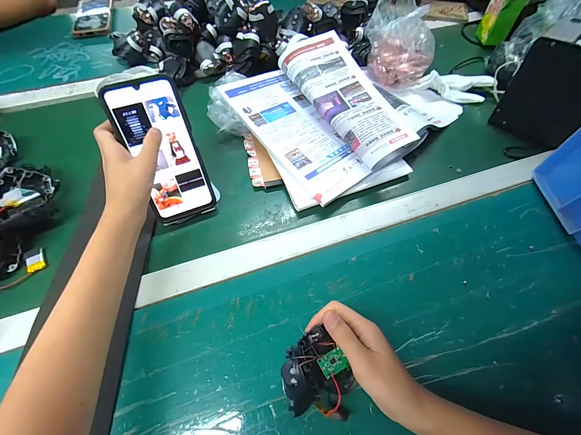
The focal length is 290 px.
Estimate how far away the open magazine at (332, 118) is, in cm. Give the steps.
Edges: (291, 37), (395, 160)
True size parallel to the image plane ≈ 26.4 cm
Size in pixels = sqrt((395 - 291)^2 + (160 - 37)^2) = 161 px
Distance from the camera = focal length * true size / size in pixels = 290 * 26.4 / 161 = 47.6 cm
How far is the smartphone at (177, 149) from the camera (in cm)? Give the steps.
Edges: (132, 78), (186, 220)
True size parallel to the image plane ≈ 19.2 cm
Size in pixels = sqrt((186 - 132)^2 + (220 - 78)^2) = 152 px
Distance from the camera = focal length * true size / size in pixels = 290 * 19.2 / 152 = 36.6 cm
